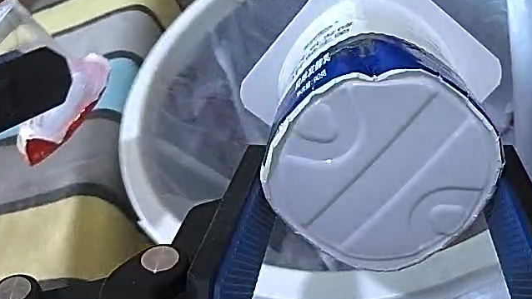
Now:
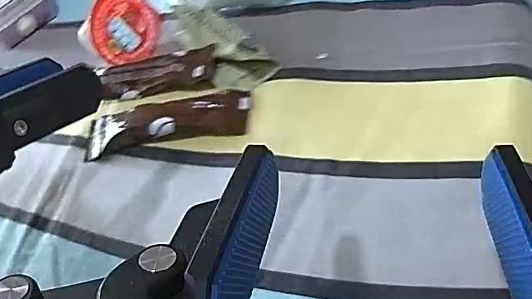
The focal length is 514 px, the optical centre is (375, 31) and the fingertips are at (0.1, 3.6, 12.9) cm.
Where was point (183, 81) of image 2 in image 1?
out of view
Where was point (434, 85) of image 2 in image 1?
[27, 213]
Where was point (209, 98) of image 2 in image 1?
out of view
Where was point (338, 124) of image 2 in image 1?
out of view
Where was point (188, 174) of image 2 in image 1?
out of view
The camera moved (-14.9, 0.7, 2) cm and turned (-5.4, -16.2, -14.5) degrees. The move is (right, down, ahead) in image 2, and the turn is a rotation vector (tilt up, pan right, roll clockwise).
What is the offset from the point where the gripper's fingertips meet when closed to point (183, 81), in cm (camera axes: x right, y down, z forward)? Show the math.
In image 1: out of view, so can't triangulate
Depth ≈ 24.8 cm
Right of the camera ≈ -9.8 cm
Down from the camera ≈ 2.5 cm
Offset = (right, down, depth) - fingertips = (-9.8, 2.5, 24.8) - (0.1, 3.6, 12.9) = (-9.9, -1.1, 11.9) cm
Would the fingertips close on that exact spot? no
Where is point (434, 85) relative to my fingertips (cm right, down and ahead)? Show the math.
In image 1: (27, 213)
Lens distortion: too large to triangulate
Depth ≈ 22.5 cm
Right of the camera = (x - centre x) × depth / focal length = (434 - 375) × 22.5 / 514 = 2.6 cm
Down from the camera = (y - centre y) × depth / focal length = (85 - 31) × 22.5 / 514 = 2.4 cm
Offset = (right, down, depth) - fingertips = (2.6, 2.4, 22.5) - (0.1, 3.6, 12.9) = (2.5, -1.2, 9.6) cm
Would the fingertips close on that exact spot? no
